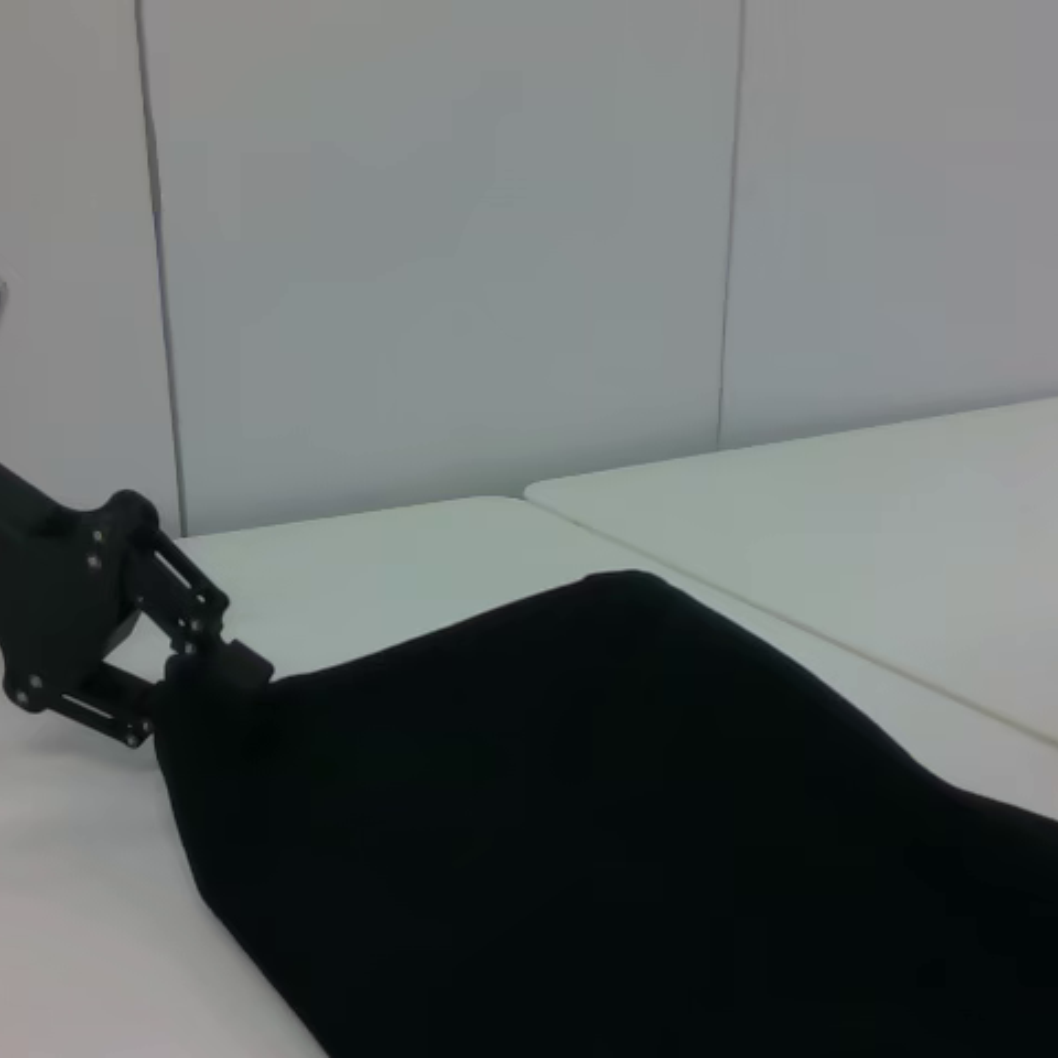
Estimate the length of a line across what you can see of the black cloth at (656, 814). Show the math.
Actual size ≈ 28.5 cm
Endpoints: (177, 817), (1030, 813)
Apparent size = √((1030 − 177)² + (817 − 813)²) = 853 px
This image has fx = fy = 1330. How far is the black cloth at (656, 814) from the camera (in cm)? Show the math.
Depth = focal length × actual size ÷ apparent size = 1330 × 28.5 ÷ 853 = 44.4 cm
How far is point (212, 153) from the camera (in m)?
0.746
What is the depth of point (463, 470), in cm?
87.9
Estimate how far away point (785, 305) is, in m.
0.954
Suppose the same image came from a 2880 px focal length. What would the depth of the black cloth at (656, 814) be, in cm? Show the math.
Depth = focal length × actual size ÷ apparent size = 2880 × 28.5 ÷ 853 = 96.2 cm
